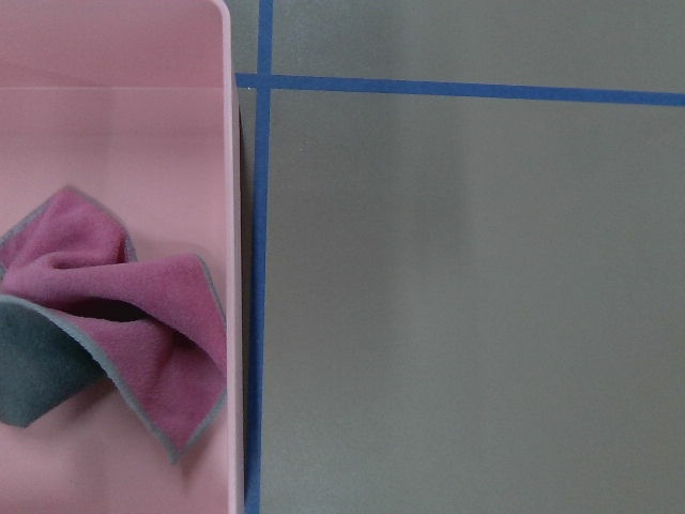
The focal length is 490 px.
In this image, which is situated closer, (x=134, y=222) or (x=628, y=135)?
(x=134, y=222)

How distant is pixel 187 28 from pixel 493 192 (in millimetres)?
232

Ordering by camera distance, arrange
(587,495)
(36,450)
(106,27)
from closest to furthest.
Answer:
(106,27) < (36,450) < (587,495)

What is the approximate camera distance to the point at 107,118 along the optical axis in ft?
1.130

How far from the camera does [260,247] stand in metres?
0.351

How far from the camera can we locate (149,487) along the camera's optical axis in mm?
333

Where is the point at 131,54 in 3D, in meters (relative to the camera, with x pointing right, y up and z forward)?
(-0.132, 0.125, 0.307)

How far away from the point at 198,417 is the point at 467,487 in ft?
0.636

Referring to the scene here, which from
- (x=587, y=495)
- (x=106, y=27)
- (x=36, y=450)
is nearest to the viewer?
(x=106, y=27)

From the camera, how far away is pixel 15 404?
30.4 centimetres

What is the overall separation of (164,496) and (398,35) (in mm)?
365

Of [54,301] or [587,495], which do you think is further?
[587,495]

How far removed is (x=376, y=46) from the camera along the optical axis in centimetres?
36.5

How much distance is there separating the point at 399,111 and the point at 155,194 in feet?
0.605

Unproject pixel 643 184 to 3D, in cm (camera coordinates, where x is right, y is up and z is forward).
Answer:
(22.8, 5.4, 37.5)

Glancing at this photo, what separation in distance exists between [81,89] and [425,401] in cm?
32.6

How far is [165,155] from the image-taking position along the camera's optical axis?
0.346 metres

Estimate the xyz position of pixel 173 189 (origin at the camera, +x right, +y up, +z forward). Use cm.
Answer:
(-11.9, 4.6, 34.6)

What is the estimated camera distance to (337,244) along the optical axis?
35.5cm

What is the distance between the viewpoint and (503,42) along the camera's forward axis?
37.3cm

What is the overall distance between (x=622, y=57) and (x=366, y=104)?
0.667ft

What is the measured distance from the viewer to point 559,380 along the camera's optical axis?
1.186 ft

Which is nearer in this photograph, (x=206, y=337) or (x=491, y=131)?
(x=206, y=337)
